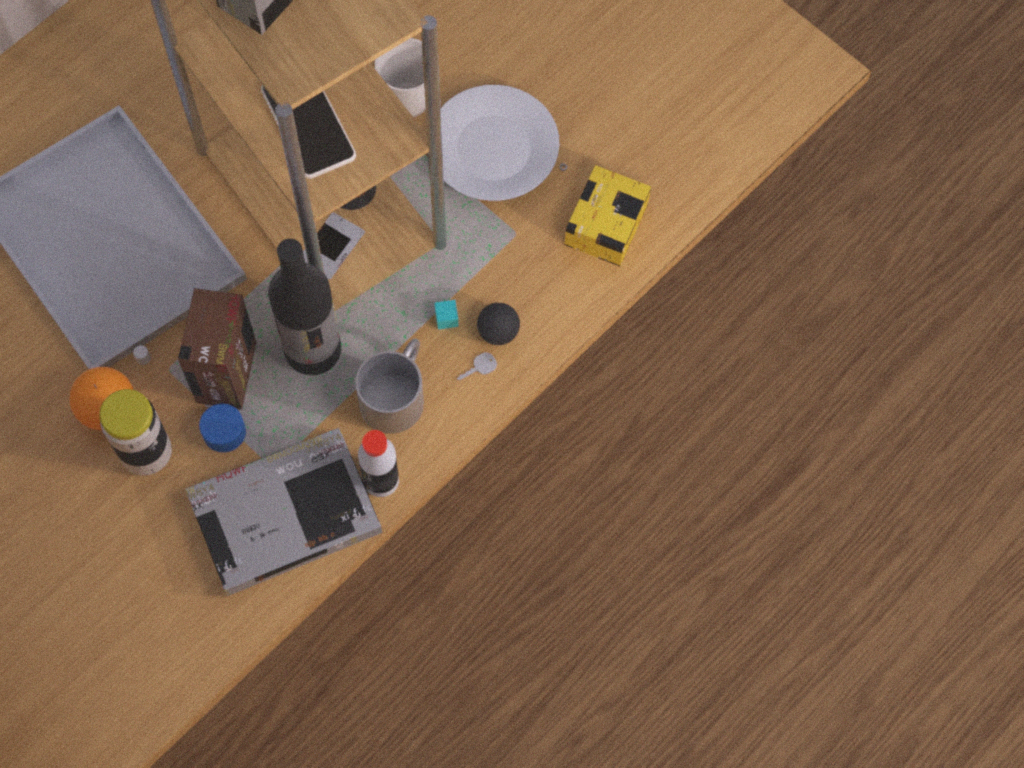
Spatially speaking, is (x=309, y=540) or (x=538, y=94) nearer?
(x=309, y=540)

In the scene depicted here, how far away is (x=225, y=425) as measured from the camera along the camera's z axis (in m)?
2.29

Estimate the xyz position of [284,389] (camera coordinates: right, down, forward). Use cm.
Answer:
(-29.8, 0.7, 234.1)

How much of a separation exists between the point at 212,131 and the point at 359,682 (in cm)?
107.8

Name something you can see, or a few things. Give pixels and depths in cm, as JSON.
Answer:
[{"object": "card", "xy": [336, 242], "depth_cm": 240.9}, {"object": "cylinder", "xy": [222, 428], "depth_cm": 228.4}]

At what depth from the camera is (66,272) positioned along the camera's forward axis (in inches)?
94.28

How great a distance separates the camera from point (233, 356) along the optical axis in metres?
2.22

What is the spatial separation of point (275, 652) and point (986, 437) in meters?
1.34

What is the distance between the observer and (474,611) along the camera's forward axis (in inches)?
123.98

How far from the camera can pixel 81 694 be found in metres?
2.19

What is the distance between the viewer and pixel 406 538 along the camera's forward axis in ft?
10.48

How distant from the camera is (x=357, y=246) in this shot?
2408 mm

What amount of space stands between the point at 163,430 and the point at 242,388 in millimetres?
123

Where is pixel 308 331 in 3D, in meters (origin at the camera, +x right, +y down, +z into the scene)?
(-0.252, -0.065, 2.214)

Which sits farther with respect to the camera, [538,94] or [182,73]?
[538,94]

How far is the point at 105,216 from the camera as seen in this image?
2.43 meters

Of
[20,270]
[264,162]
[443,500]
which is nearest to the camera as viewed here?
[264,162]

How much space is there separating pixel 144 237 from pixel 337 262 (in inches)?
10.44
